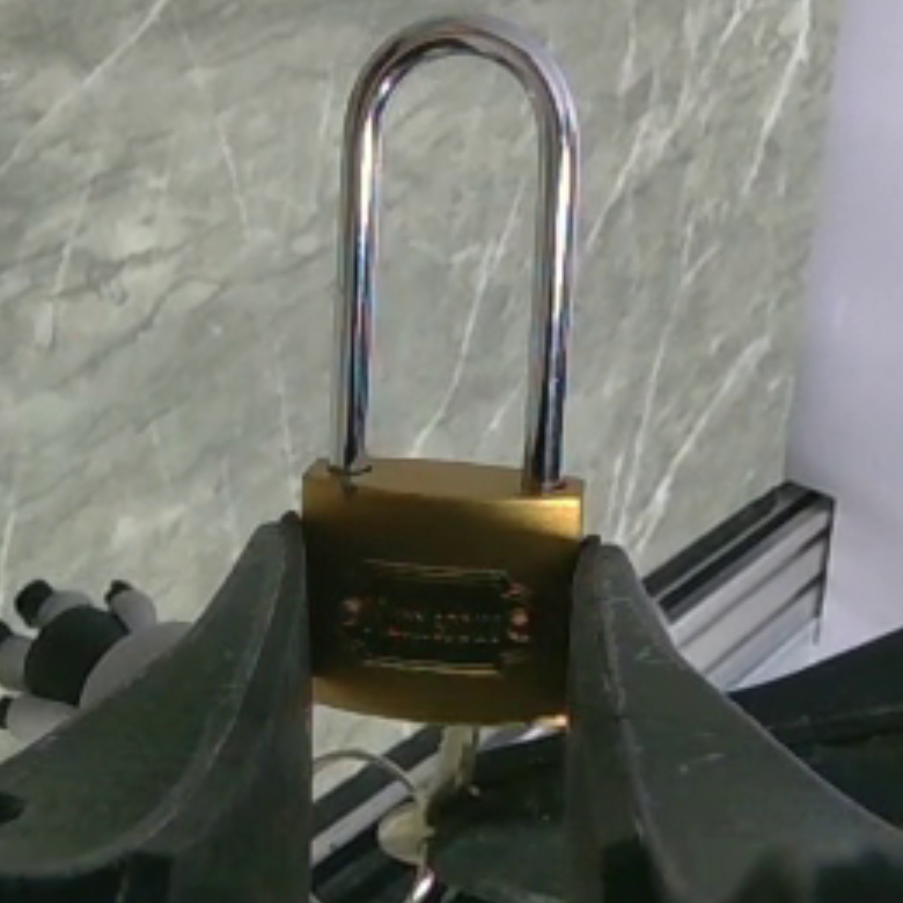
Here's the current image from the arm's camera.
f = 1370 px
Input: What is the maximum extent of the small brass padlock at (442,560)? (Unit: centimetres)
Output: around 7.2 cm
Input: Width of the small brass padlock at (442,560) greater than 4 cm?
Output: no
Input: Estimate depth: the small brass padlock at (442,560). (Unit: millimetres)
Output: around 141 mm
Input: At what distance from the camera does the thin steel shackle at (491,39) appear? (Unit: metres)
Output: around 0.133 m
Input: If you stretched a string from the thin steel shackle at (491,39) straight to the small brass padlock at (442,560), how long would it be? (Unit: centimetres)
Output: around 5.3 cm
